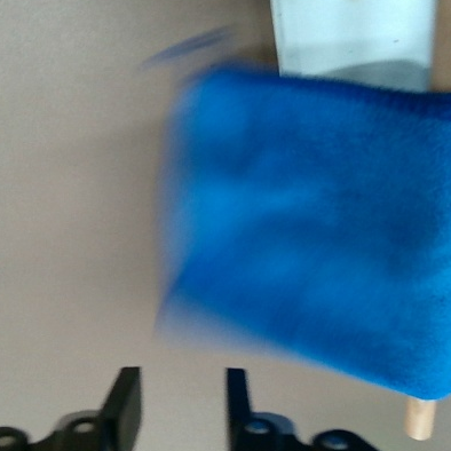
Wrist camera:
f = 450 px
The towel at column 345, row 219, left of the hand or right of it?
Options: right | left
right

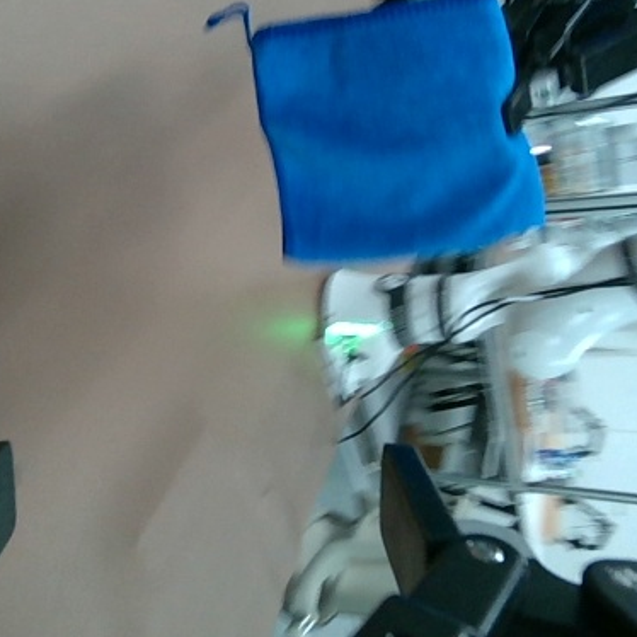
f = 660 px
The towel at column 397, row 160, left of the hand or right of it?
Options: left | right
right

